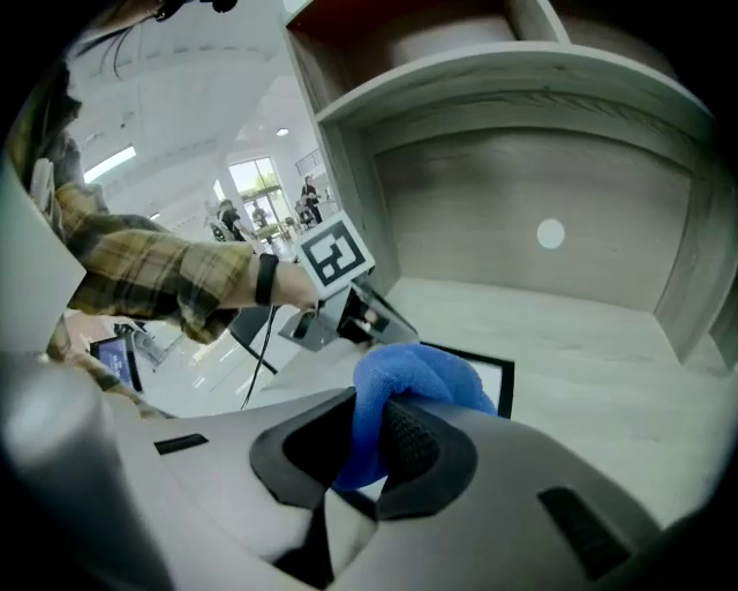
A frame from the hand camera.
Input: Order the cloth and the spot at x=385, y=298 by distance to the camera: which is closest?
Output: The cloth
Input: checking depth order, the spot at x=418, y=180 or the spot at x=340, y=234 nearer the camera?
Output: The spot at x=340, y=234
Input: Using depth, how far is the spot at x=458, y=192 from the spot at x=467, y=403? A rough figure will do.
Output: Approx. 12 inches
